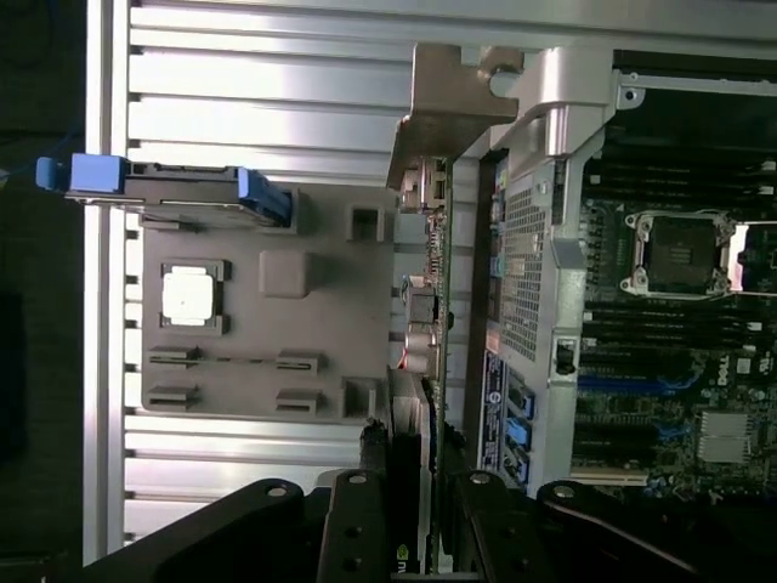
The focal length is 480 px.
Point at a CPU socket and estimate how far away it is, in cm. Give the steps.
Pixel: (681, 248)
Edge pixels: (634, 251), (727, 258)
Span in pixels = √((727 − 634)² + (258 − 251)²) = 93 px
Physical span ≈ 8.1 cm
Distance from the camera = focal length × physical span ÷ span in pixels = 480 × 8.1 ÷ 93 = 41.8 cm
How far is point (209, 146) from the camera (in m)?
0.42
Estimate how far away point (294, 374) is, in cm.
42.2
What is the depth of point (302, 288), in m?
0.28
